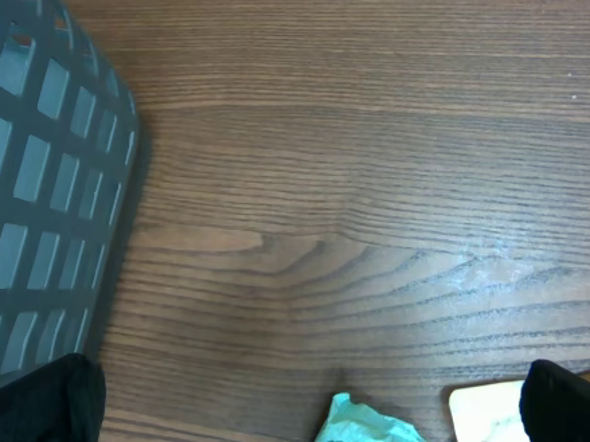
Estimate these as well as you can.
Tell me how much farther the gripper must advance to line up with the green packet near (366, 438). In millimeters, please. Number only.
88
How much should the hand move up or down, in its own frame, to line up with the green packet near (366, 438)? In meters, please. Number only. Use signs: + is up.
-0.133
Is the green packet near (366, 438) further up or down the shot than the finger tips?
down
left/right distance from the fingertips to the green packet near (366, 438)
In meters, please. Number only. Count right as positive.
0.031
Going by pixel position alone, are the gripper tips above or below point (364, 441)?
above
